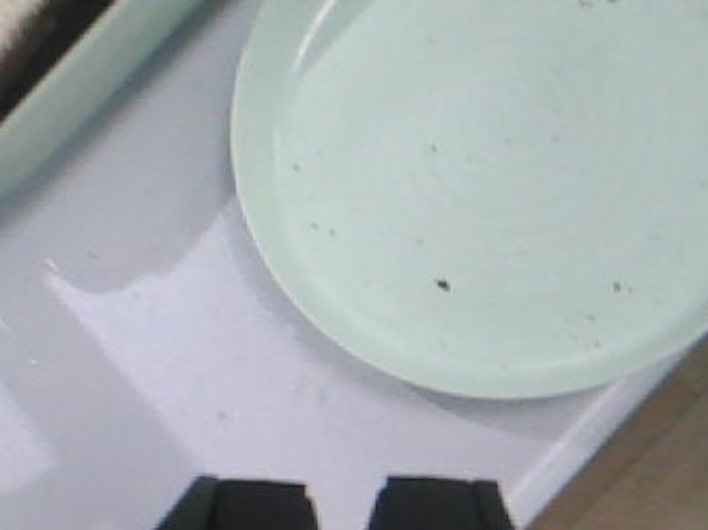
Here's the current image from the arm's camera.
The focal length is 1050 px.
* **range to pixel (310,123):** 37.2 cm
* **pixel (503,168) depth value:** 35.1 cm
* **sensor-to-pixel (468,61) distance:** 36.3 cm
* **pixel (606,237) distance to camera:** 33.7 cm
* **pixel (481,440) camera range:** 34.0 cm
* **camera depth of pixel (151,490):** 36.3 cm
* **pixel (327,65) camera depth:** 37.5 cm
